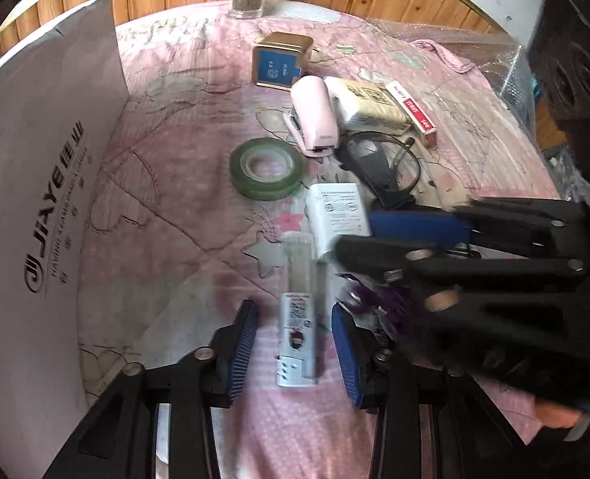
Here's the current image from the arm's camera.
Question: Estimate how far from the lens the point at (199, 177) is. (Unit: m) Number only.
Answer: 0.15

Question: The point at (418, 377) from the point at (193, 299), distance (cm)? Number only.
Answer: 11

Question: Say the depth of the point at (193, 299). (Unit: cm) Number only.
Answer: 12

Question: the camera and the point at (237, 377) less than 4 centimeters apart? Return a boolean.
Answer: false

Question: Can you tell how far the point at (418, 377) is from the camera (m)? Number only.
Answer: 0.07

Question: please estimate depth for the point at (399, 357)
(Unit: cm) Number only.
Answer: 7

